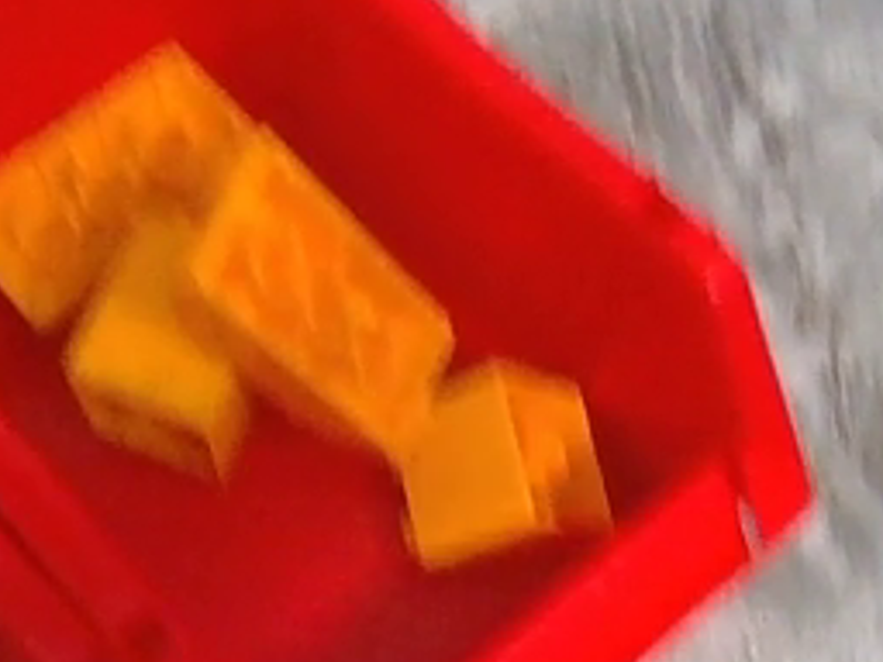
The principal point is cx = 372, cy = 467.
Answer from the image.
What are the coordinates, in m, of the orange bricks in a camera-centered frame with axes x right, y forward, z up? -0.022, 0.250, 0.029
